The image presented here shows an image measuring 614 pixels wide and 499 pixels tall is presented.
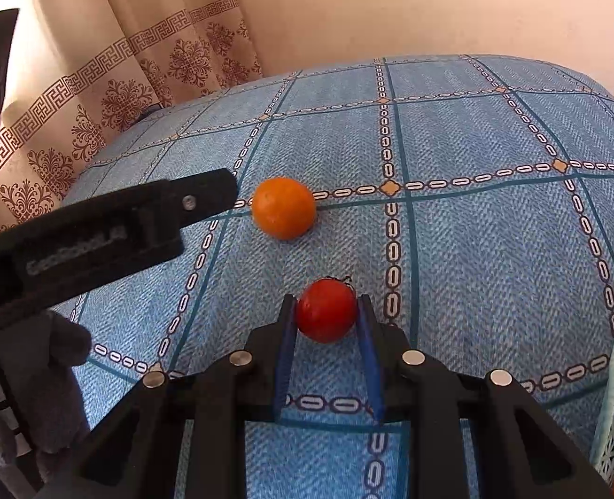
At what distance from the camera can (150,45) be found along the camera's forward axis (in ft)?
1.600

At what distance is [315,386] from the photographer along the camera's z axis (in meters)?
0.123

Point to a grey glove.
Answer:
(22, 375)

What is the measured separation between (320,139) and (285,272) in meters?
0.126

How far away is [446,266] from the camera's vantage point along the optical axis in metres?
0.135

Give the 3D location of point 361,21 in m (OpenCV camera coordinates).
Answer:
(0.168, -0.745, 0.717)

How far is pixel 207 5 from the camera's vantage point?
2.200 ft

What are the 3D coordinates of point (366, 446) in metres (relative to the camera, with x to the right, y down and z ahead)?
(0.024, 0.084, 0.100)

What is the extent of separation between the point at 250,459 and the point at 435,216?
6.46 inches

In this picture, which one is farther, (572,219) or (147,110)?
(147,110)

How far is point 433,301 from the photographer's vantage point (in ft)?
0.422

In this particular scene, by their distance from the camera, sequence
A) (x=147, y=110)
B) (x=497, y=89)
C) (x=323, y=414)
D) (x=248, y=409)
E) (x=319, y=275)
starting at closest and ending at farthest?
(x=248, y=409)
(x=323, y=414)
(x=319, y=275)
(x=497, y=89)
(x=147, y=110)

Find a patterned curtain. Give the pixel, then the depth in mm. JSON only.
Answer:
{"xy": [140, 79], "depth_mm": 462}

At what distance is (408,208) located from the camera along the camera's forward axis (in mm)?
166

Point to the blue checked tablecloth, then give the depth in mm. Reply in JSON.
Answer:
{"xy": [492, 253], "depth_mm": 131}

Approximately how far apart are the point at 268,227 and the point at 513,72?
333mm

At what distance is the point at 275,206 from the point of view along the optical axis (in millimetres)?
163

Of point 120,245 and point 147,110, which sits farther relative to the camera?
point 147,110

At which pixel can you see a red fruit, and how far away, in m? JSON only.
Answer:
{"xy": [328, 310], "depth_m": 0.110}

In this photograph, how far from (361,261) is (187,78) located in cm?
72.2

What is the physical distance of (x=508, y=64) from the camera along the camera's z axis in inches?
9.57
